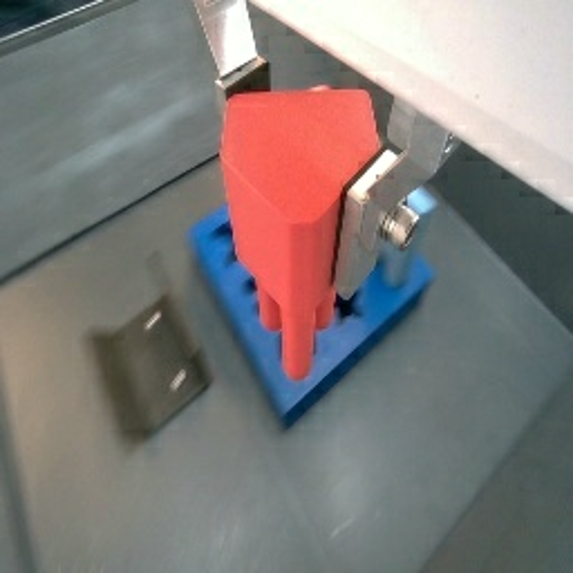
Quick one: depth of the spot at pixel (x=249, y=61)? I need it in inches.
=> 5.5 inches.
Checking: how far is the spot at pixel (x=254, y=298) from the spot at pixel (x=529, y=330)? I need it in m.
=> 0.362 meters.
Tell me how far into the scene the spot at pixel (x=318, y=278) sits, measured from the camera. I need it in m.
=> 0.126 meters.
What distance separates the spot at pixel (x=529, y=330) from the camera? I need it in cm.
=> 45.4 centimeters.
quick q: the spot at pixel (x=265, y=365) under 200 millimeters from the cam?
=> No.
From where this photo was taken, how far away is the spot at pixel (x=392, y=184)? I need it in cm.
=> 10.0 centimeters.
